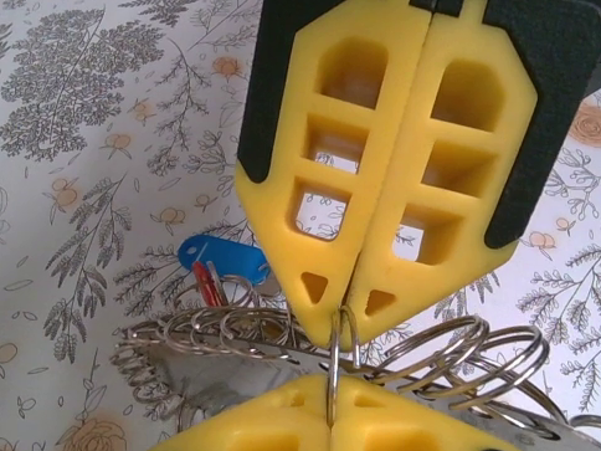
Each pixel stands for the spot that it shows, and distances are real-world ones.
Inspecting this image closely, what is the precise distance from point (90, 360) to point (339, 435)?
0.19 m

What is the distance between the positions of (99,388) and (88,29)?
0.27m

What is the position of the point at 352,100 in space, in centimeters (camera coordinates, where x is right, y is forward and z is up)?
(1.0, 9.4, 2.4)

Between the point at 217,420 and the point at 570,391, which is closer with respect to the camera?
the point at 217,420

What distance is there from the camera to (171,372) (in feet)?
0.68

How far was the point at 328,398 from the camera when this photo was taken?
3.13 inches

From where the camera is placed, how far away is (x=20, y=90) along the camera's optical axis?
1.072ft

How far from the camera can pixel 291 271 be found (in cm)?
9.0

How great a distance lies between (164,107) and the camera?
0.32m

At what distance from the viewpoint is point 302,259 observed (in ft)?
0.29

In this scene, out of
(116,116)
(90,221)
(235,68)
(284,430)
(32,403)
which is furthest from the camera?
(235,68)

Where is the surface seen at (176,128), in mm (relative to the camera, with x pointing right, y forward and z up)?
(-77, 307, 61)

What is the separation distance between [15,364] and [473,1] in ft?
0.78

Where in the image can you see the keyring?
[198,334]

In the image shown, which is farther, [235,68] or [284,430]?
[235,68]

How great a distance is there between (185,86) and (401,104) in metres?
0.28

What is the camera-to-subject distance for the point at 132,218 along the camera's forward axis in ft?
0.88

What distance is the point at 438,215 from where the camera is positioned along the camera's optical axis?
0.09 m
